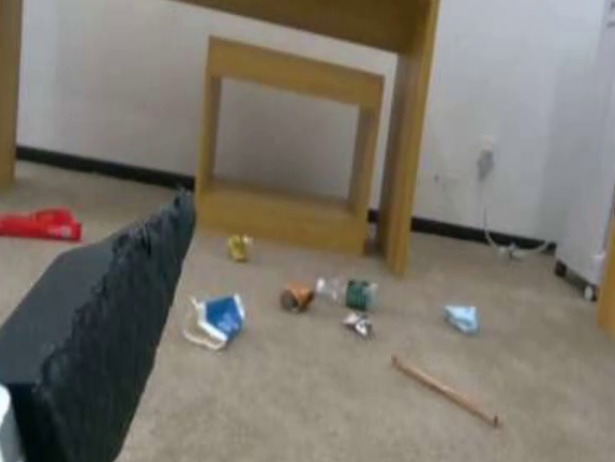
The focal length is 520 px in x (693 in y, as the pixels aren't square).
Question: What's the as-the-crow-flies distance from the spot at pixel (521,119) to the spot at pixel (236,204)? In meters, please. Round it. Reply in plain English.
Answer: roughly 1.3 meters

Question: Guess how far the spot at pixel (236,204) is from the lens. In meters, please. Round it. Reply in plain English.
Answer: The camera is 1.8 meters from the spot at pixel (236,204).

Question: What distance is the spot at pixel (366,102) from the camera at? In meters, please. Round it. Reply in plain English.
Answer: I'd estimate 1.7 meters.

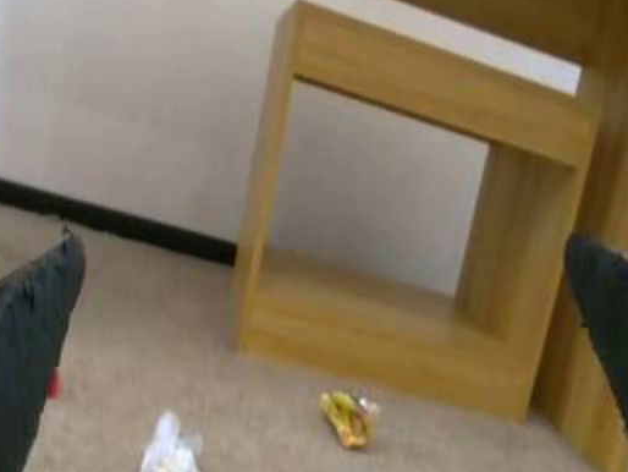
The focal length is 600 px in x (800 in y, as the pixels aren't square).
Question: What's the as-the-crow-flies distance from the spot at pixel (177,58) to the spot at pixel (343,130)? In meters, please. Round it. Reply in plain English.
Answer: roughly 0.4 meters

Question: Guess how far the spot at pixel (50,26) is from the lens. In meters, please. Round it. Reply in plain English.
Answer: The camera is 1.4 meters from the spot at pixel (50,26).

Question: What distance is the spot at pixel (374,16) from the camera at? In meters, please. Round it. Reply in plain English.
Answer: I'd estimate 1.5 meters.

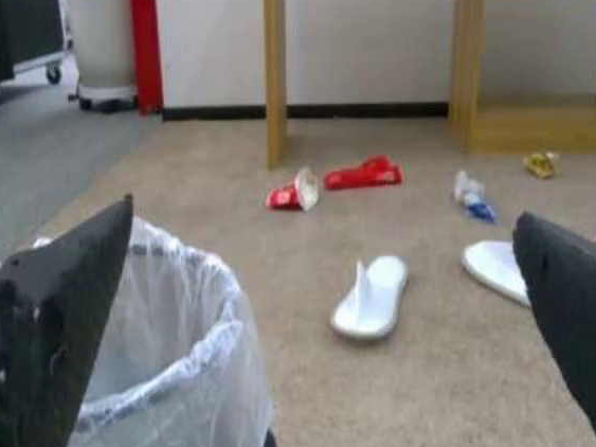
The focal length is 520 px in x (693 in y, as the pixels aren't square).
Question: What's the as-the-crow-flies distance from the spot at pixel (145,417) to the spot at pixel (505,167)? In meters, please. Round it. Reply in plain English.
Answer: roughly 1.5 meters

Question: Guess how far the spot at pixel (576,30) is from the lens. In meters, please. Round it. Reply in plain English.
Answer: The camera is 2.1 meters from the spot at pixel (576,30).

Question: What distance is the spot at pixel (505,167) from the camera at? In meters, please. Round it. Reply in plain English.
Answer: I'd estimate 1.6 meters.

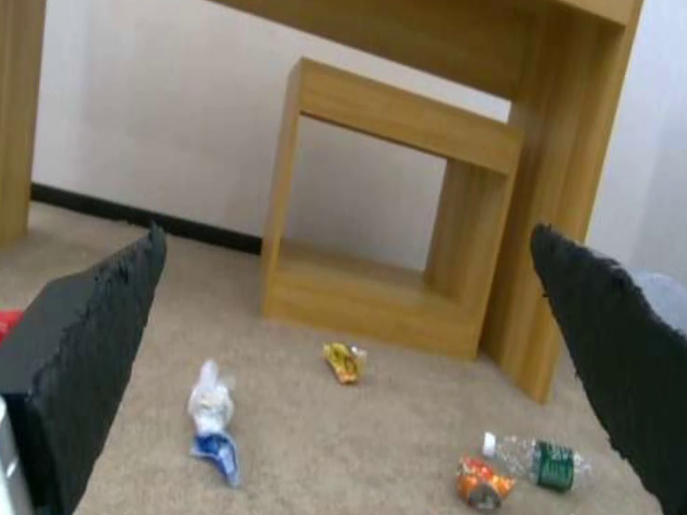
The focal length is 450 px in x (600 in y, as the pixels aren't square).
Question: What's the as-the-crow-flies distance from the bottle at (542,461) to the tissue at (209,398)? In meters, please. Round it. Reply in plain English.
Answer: roughly 0.6 meters

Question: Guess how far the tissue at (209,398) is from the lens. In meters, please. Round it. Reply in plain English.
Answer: The camera is 0.6 meters from the tissue at (209,398).

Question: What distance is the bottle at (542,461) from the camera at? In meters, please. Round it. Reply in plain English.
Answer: I'd estimate 0.8 meters.

